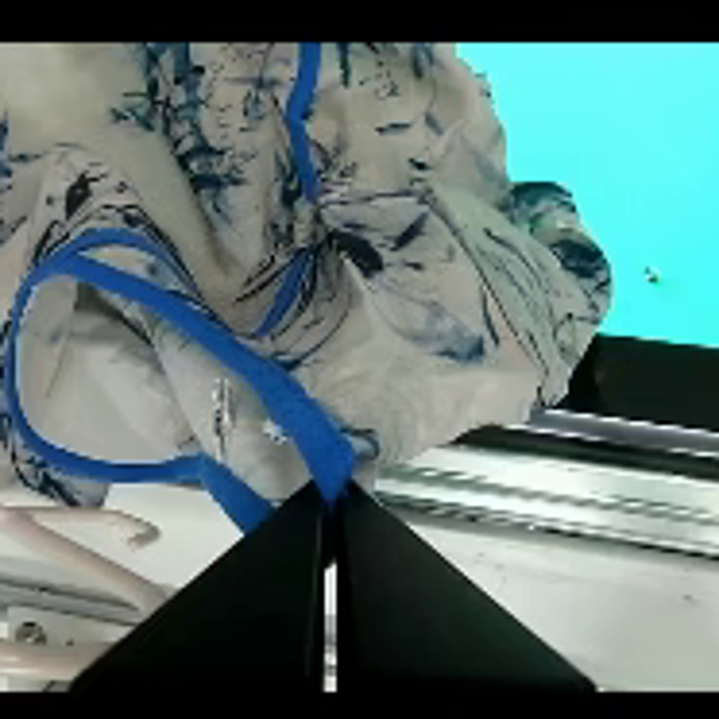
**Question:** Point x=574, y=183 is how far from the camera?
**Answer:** 416 millimetres

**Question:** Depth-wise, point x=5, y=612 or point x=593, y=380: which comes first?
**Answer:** Point x=593, y=380

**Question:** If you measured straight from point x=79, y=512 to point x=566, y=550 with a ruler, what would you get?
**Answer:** 271 millimetres

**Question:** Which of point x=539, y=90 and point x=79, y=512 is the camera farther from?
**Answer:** Point x=79, y=512

